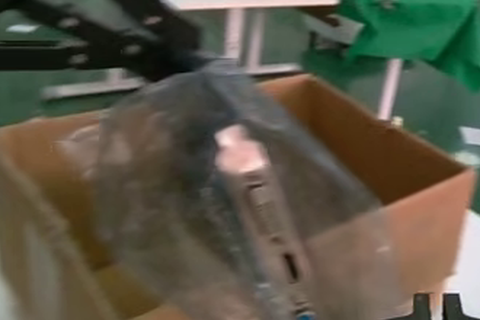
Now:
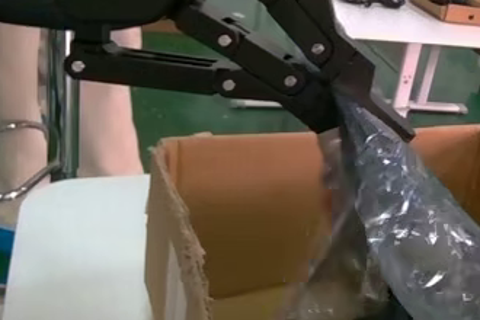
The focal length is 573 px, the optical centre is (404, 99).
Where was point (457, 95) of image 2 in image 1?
[288, 55]
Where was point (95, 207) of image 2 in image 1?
out of view
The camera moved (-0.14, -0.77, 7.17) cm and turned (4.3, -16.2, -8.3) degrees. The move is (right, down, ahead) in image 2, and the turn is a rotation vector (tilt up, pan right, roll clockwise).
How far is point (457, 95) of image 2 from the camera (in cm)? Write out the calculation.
In image 1: (288, 55)
Lens distortion: small
With the camera's turn undone = (288, 55) rotated by (-4.3, 16.2, 8.3) degrees = (456, 94)
Disparity in x = 456 - 457 = -1 px, too small to triangulate
Estimated depth ≈ 321.2 cm
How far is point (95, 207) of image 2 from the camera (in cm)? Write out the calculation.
In image 1: out of view, so can't triangulate
Estimated depth ≈ 60.1 cm
